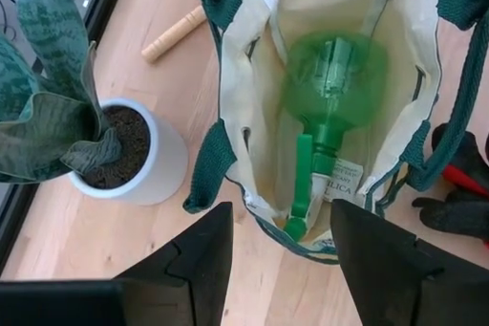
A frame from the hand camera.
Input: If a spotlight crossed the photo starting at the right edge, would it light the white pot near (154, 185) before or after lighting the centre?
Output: After
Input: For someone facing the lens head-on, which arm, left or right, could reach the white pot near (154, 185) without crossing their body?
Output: Right
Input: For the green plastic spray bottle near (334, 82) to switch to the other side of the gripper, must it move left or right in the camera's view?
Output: Left
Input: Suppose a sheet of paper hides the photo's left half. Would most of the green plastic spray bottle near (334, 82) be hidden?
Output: No
